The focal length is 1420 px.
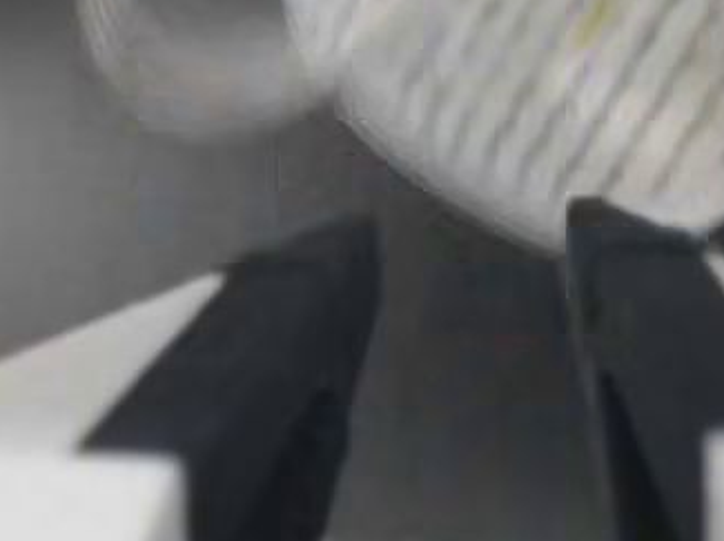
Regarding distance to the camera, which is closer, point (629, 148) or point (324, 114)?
point (629, 148)

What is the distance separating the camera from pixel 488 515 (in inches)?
10.99

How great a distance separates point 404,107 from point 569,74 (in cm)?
3.6

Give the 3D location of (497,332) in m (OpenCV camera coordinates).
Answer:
(0.027, 0.013, 0.286)

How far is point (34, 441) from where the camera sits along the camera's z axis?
0.235ft

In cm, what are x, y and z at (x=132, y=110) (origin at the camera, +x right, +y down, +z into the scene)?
(-6.1, -4.2, 37.8)

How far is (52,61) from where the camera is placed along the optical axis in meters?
0.407

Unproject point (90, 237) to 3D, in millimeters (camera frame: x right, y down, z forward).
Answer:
(-72, -9, 378)

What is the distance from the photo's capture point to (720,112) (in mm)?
233

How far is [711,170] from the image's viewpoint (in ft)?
0.762

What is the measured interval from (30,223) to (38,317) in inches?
1.11

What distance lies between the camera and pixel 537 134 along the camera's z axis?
0.838 feet

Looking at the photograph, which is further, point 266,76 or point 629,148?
point 266,76

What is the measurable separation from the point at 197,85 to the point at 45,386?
290 mm

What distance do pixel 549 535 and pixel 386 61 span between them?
9.8cm

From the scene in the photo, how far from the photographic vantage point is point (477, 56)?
0.268 meters

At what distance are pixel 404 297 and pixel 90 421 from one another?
0.231 m

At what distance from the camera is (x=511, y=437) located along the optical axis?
0.279 meters

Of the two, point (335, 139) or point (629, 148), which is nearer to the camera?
point (629, 148)

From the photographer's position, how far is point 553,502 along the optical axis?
0.887ft

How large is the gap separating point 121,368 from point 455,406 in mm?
212
